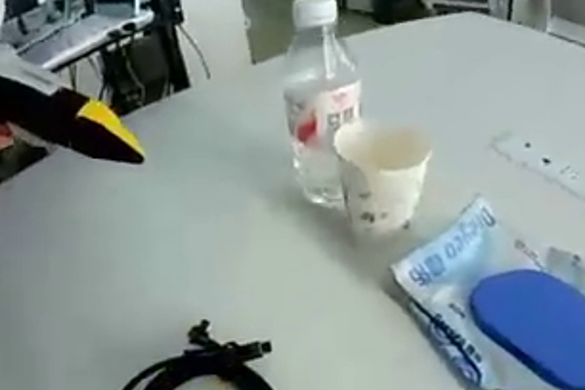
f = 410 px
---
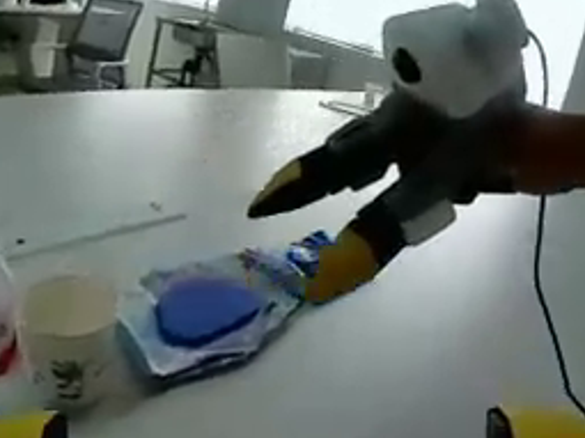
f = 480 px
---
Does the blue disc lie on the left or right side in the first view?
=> right
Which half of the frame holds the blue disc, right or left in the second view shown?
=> left
